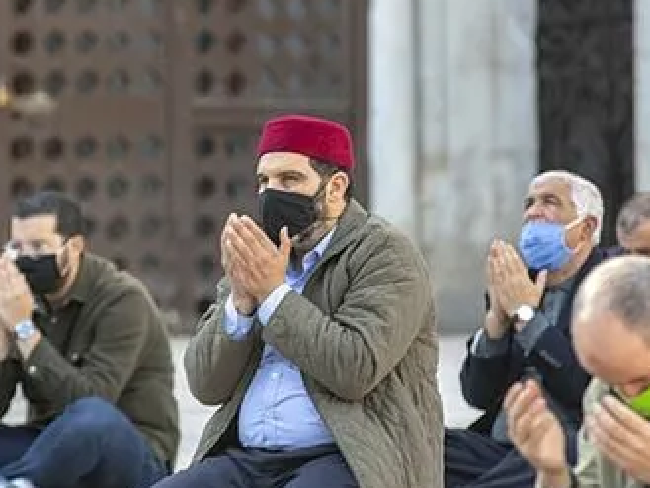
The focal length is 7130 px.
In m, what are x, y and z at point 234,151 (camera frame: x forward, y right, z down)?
(40.37, -0.51, -0.53)

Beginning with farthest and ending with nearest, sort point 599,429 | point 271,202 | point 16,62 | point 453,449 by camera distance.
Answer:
point 16,62 > point 453,449 > point 271,202 > point 599,429

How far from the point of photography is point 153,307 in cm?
2424

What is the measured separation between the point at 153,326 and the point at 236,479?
4772 millimetres

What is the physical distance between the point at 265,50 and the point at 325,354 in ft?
73.4

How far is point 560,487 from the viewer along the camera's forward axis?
12.5m

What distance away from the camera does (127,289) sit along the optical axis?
23.9 meters

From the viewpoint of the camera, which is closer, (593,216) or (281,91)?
(593,216)

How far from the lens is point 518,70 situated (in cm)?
4150

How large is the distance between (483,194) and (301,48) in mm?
1520

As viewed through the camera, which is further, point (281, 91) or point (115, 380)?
point (281, 91)

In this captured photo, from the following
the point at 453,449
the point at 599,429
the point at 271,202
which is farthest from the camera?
the point at 453,449

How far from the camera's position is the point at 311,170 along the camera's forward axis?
18.8m

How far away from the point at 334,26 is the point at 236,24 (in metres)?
1.02

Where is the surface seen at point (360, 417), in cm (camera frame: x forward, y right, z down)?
(1888, 9, 46)

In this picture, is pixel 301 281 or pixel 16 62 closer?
pixel 301 281

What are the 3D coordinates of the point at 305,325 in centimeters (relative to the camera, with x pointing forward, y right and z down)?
(1831, -5, 21)

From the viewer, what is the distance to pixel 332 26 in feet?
135

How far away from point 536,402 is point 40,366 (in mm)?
11273

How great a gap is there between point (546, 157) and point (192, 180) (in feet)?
8.08

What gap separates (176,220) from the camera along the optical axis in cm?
4002

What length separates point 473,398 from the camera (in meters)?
21.0

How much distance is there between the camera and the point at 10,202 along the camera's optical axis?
3910 cm
